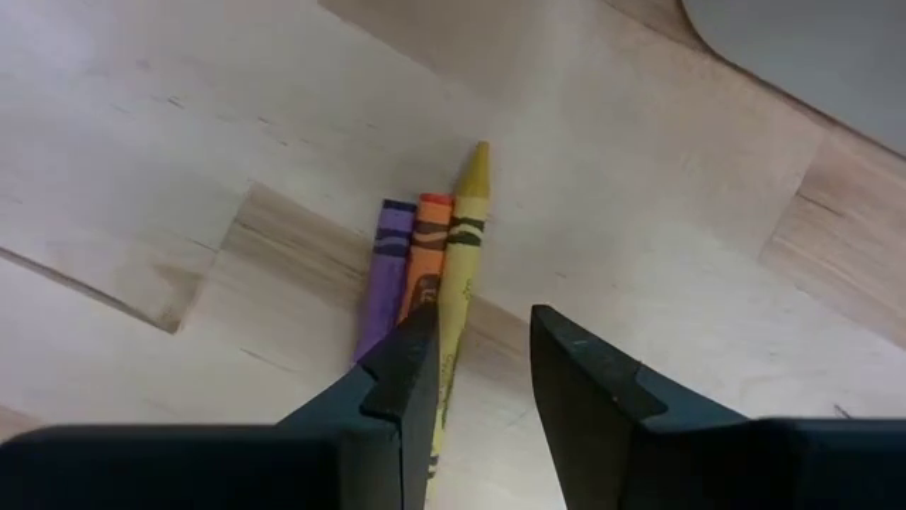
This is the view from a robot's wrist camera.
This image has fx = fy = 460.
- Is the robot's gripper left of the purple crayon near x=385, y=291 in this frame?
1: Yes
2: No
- 2
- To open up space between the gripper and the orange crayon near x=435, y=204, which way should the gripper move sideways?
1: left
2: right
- 2
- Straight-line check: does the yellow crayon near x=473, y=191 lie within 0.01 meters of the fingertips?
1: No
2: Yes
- 1
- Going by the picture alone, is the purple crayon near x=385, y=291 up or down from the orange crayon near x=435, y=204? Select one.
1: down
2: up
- 1
